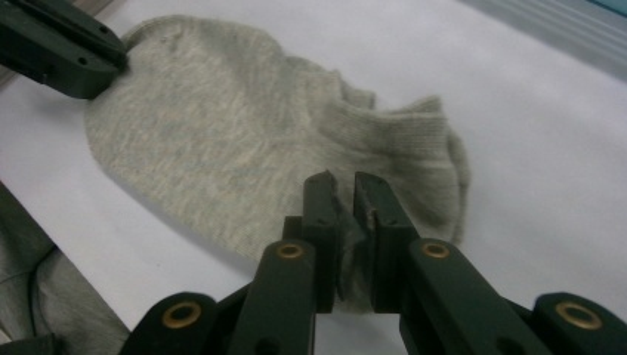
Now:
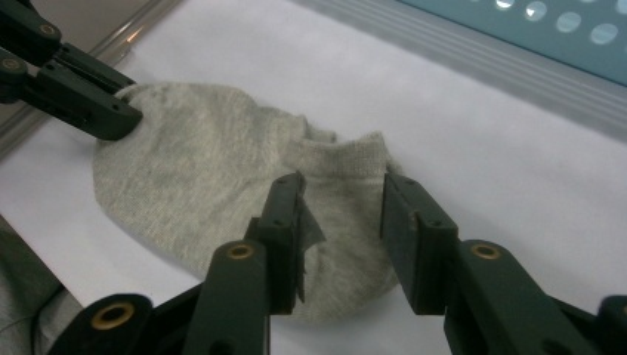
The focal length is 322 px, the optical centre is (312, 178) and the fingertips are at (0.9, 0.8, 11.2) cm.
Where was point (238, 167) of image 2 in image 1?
[264, 127]
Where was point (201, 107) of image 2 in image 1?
[216, 49]
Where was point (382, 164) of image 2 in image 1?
[444, 144]
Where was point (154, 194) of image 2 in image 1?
[159, 148]
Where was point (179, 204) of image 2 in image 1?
[190, 162]
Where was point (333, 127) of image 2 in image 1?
[372, 86]
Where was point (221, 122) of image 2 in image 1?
[243, 71]
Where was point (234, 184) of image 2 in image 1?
[258, 146]
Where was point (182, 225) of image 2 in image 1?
[196, 188]
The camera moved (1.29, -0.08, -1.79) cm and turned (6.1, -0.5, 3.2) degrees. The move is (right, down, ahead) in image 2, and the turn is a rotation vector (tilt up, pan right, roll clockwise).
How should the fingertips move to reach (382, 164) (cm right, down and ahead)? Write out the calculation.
Same point in image 1: (444, 144)
Lens distortion: small
Corrected for the turn = (444, 144) rotated by (-6.1, 0.5, -3.2) degrees = (445, 171)
Disparity in x = 445 - 382 = 63 px
Pixels from centre = 445 - 312 = 133 px
Depth = (focal length · move right - pixels from centre · move ahead) / disparity = (322 · 1.29 - 133 · (-1.79)) / 63 = (415.38 - (-238.07)) / 63 = 653.45 / 63 = 10.4 cm
Right of the camera = (x - centre x) · depth / focal length = (382 - 312) · 10.4 / 322 = 2.3 cm
Down from the camera = (y - centre y) · depth / focal length = (164 - 178) · 10.4 / 322 = -0.5 cm
Offset = (right, down, depth) - fingertips = (2.3, -0.5, 10.4) - (0.9, 0.8, 11.2) = (1.4, -1.3, -0.8) cm
Between the fingers? maybe
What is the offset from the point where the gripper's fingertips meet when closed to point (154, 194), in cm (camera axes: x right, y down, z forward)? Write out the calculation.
Same point in image 1: (159, 148)
Lens distortion: small
Corrected for the turn = (159, 148) rotated by (-6.1, 0.5, -3.2) degrees = (162, 191)
Disparity in x = 162 - 154 = 8 px, too small to triangulate
Depth ≈ 14.2 cm
Right of the camera = (x - centre x) · depth / focal length = (154 - 312) · 14.2 / 322 = -7.0 cm
Down from the camera = (y - centre y) · depth / focal length = (194 - 178) · 14.2 / 322 = 0.7 cm
Offset = (right, down, depth) - fingertips = (-7.0, 0.7, 14.2) - (0.9, 0.8, 11.2) = (-7.9, -0.1, 3.0) cm
Between the fingers? no
